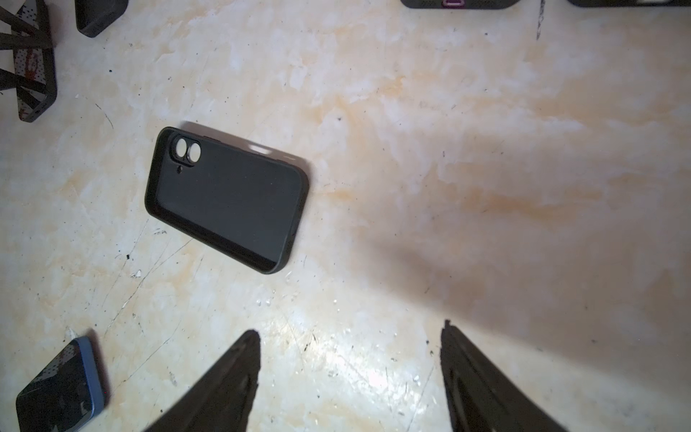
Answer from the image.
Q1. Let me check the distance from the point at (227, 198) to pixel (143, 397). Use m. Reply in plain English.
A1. It's about 0.184 m.

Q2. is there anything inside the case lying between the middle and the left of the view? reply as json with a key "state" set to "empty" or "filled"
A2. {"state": "empty"}

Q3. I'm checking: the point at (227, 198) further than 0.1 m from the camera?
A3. yes

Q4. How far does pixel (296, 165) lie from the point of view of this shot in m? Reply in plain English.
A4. Looks like 0.175 m.

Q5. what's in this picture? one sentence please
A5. a black phone case lies on a cream and tan marbled surface, with a dark object with a blue edge at the lower left, other dark items along the top and left edges, and two dark gripper fingers at the bottom.

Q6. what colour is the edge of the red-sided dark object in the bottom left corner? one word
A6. blue

